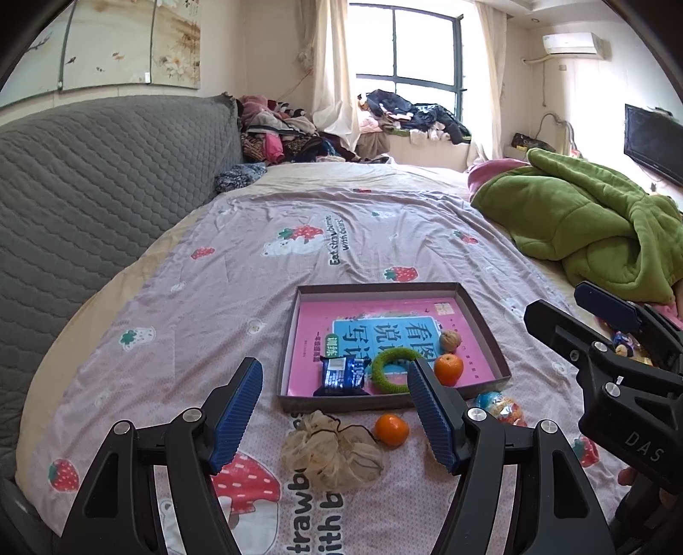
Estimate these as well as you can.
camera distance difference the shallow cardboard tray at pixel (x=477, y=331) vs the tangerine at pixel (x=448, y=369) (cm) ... 8
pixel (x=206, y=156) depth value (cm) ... 110
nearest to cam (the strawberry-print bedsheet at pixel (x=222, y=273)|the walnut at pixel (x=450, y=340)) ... walnut
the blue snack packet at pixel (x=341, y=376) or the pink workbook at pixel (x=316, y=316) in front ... blue snack packet
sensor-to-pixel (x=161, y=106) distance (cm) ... 73
